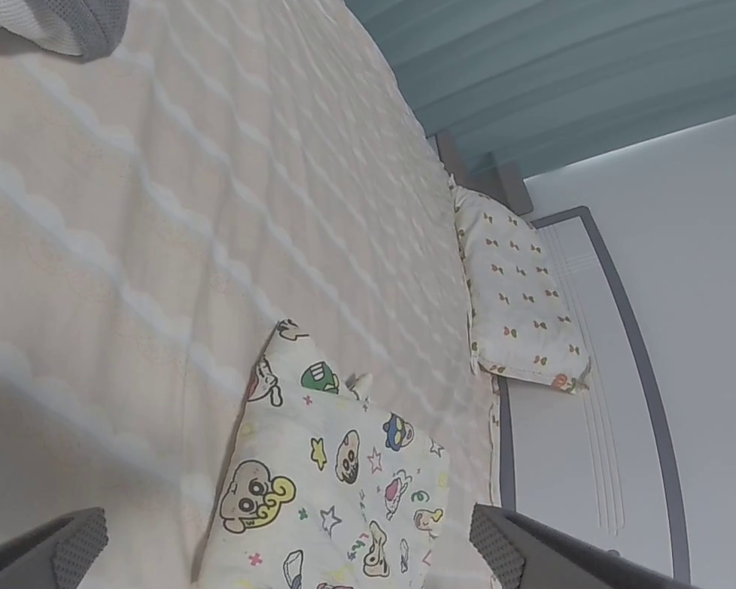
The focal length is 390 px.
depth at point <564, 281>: 131.7 cm
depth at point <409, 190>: 83.3 cm
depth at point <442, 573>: 50.4 cm
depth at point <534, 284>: 119.0 cm
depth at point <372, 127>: 75.6 cm
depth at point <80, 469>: 14.2 cm
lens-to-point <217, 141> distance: 30.4 cm
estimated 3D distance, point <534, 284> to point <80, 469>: 123.8 cm
